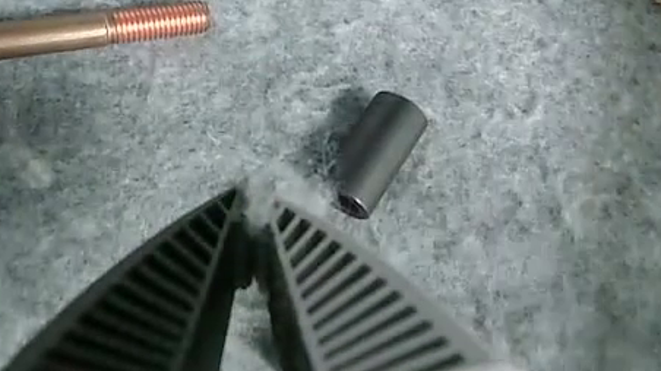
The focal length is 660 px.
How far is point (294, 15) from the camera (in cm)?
20.2
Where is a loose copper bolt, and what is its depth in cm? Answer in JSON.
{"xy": [62, 34], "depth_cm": 17.4}
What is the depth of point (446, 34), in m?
0.214
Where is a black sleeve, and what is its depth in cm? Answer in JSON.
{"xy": [380, 154], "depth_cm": 18.2}
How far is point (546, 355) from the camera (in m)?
0.190
